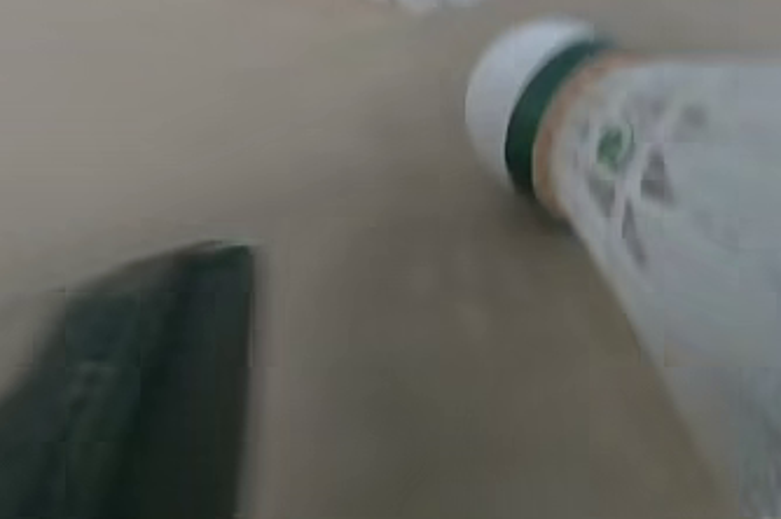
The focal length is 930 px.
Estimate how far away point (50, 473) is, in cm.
5.8
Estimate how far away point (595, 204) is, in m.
0.113
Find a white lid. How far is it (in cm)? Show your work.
Pixel: (520, 52)
Endpoints: (477, 151), (559, 17)
Apparent size = √((559 − 477)² + (151 − 17)²) = 157 px
Physical size ≈ 2.4 cm
Depth = focal length × physical size ÷ apparent size = 930 × 2.4 ÷ 157 = 14.2 cm
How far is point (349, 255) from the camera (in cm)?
12.2
